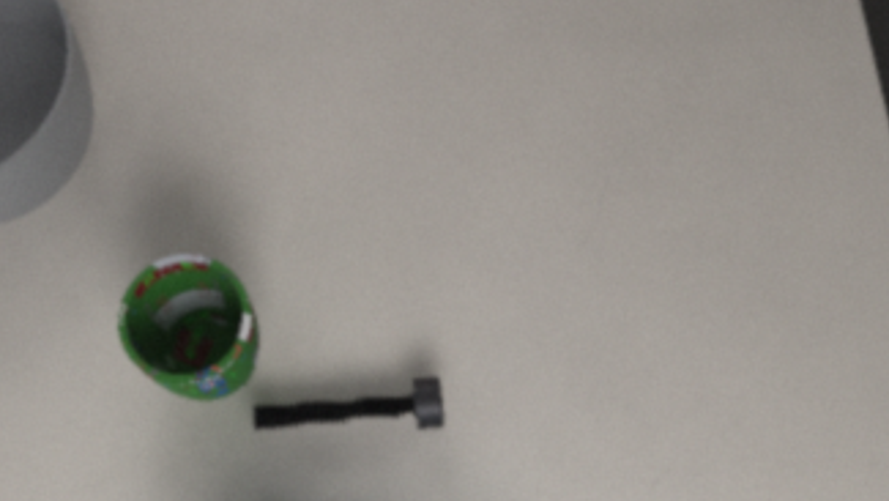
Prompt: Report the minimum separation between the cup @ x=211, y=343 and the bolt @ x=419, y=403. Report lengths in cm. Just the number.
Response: 0.8

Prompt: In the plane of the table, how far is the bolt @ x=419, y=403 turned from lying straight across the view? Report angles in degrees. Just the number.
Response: 6

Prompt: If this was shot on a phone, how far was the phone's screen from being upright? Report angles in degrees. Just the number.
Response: 71

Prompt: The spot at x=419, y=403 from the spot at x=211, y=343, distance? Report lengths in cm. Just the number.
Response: 8.5

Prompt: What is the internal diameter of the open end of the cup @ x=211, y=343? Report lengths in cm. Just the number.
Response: 4.0

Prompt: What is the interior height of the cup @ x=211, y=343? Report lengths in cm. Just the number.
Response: 5.3

